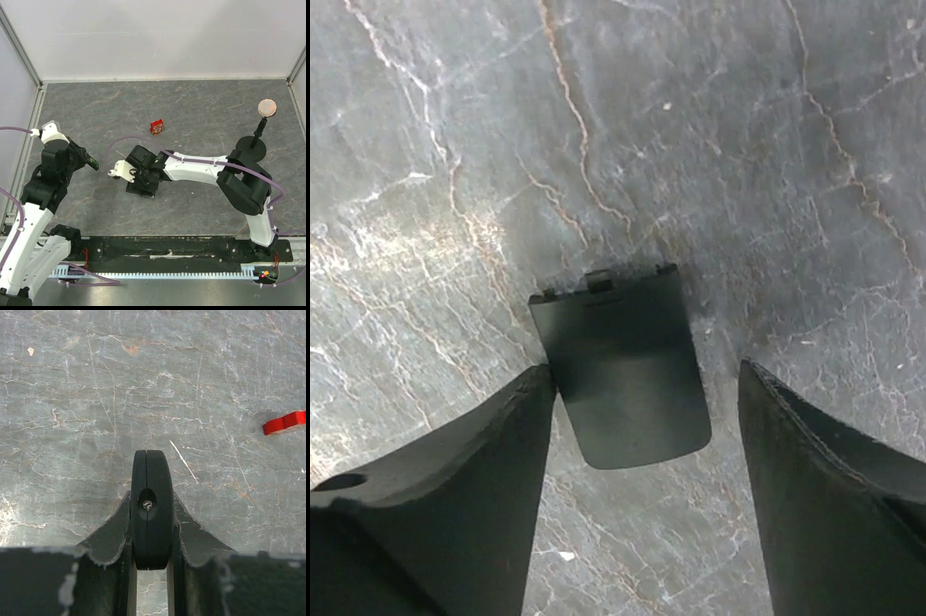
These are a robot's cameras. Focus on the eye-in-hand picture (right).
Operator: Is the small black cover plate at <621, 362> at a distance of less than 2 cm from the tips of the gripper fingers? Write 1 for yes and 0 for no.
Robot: 1
